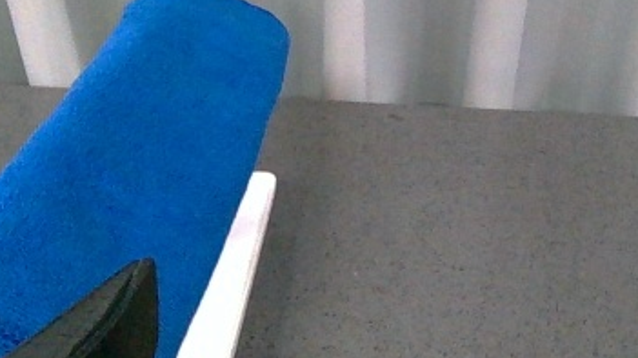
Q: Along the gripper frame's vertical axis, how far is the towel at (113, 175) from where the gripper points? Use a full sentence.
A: Go 0.12 meters down.
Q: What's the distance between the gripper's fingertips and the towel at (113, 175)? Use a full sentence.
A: The towel sits 0.28 meters from the gripper's fingertips.
